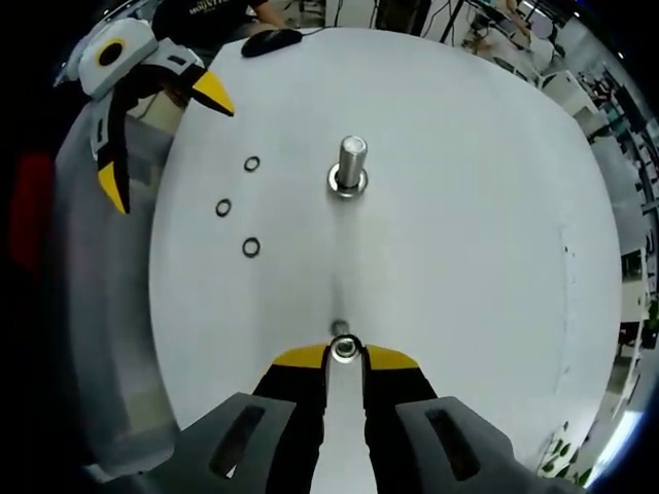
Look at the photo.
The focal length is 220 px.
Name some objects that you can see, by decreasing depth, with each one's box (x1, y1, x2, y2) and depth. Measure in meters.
- silver metal ring: [327, 164, 369, 200], 0.186 m
- silver metal ring: [331, 334, 360, 363], 0.127 m

